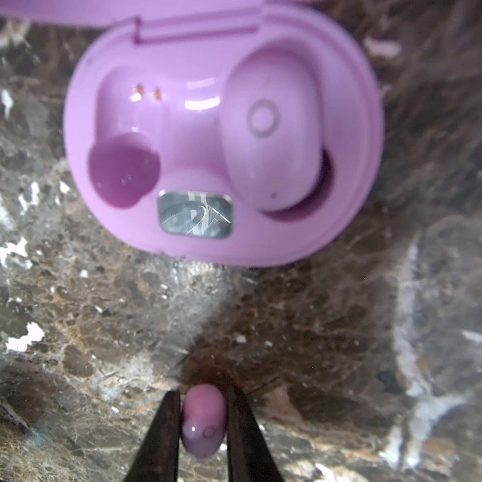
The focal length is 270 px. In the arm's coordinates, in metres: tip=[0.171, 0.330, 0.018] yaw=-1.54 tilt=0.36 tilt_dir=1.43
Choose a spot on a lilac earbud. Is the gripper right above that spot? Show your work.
Lilac earbud: pixel (204, 420)
Spot straight below the gripper: (198, 404)
Error right in the image ≈ 0.005 m
Error up in the image ≈ 0.006 m (as if seen from straight overhead; perspective puts the point's pixel below the landing spot)
Image right, in the arm's axes = (cos(yaw), sin(yaw)) = (cos(-1.54), sin(-1.54)) = (0.031, -1.000)
Image up, in the arm's axes = (-sin(yaw), cos(yaw)) = (1.000, 0.031)
Move = error right * image right + error up * image up = 0.005 * (0.031, -1.000) + 0.006 * (1.000, 0.031) = (0.006, -0.005) m
Target = tip + move = (0.171, 0.330) + (0.006, -0.005) = (0.177, 0.325) m
Distance to move = sqrt(0.006^2 + (-0.005)^2) = 0.008 m
Lined up (within 0.02 m)? 0.008 < 0.02, so yes
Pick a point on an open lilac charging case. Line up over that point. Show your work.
Open lilac charging case: pixel (194, 250)
Spot straight below the gripper: (198, 404)
Error right in the image ≈ 0.005 m
Error up in the image ≈ 0.061 m
Image right, in the arm's axes = (cos(yaw), sin(yaw)) = (cos(-1.54), sin(-1.54)) = (0.031, -1.000)
Image up, in the arm's axes = (-sin(yaw), cos(yaw)) = (1.000, 0.031)
Move = error right * image right + error up * image up = 0.005 * (0.031, -1.000) + 0.061 * (1.000, 0.031) = (0.061, -0.003) m
Target = tip + move = (0.171, 0.330) + (0.061, -0.003) = (0.232, 0.327) m
Distance to move = sqrt(0.061^2 + (-0.003)^2) = 0.061 m
Already lined up (within 0.02 m)? 0.061 >= 0.02, so no
